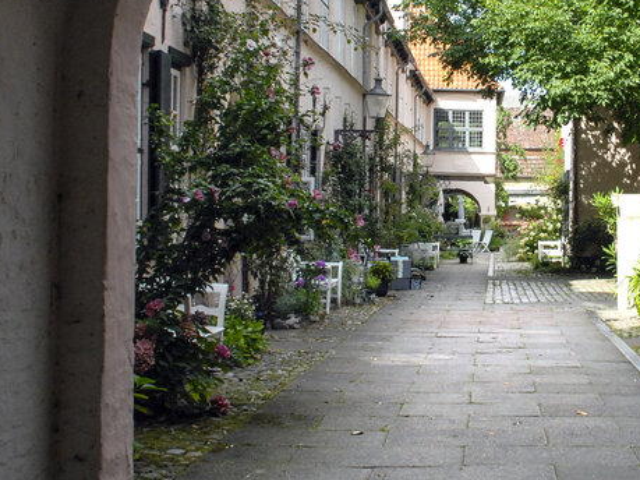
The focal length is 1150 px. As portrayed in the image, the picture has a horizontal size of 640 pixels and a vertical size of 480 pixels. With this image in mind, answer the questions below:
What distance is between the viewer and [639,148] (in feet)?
80.9

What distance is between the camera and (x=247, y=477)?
6051mm

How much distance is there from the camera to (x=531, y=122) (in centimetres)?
2353

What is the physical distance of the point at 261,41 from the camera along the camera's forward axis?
12972 millimetres

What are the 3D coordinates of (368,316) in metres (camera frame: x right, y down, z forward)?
(0.65, 0.99, 15.17)

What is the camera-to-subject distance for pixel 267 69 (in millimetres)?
9665

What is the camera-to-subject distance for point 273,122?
8.71 metres

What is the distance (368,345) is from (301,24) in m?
5.56

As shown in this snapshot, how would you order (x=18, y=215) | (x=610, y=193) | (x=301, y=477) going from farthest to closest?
(x=610, y=193), (x=301, y=477), (x=18, y=215)

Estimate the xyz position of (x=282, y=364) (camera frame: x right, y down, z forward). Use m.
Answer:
(-0.31, 1.09, 10.42)

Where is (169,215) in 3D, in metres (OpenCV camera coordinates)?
(-1.01, -0.18, 8.20)

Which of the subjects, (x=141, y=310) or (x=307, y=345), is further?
(x=307, y=345)

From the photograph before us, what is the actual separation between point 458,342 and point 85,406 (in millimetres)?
8357

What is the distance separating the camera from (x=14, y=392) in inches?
154

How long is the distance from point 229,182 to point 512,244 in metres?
32.5

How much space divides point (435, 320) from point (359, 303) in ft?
7.07

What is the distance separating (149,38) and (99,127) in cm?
622

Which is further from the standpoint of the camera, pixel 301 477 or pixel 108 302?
pixel 301 477

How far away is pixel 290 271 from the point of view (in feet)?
47.0

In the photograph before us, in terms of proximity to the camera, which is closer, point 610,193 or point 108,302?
point 108,302

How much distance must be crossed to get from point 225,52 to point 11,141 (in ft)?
25.7

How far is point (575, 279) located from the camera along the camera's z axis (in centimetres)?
2274

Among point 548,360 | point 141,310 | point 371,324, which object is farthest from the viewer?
point 371,324
